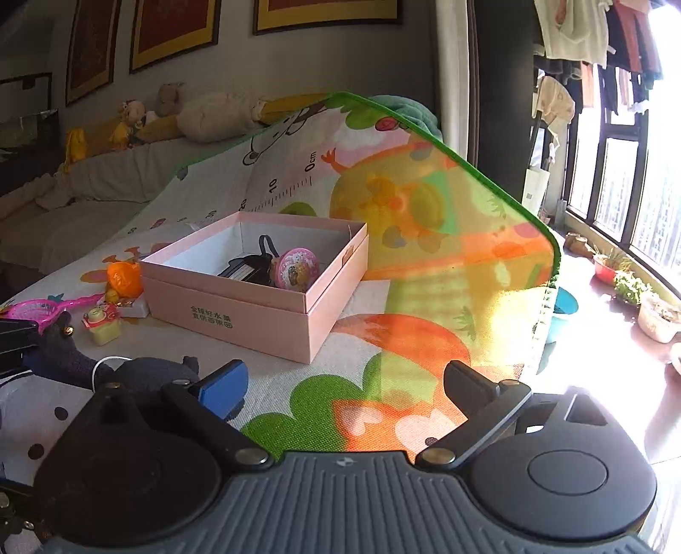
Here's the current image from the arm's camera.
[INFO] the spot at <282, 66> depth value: 1.176 m
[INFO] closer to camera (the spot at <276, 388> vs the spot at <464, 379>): the spot at <464, 379>
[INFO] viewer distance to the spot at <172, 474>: 0.045 m
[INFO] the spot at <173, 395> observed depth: 0.081 m
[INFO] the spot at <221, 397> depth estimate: 0.104 m
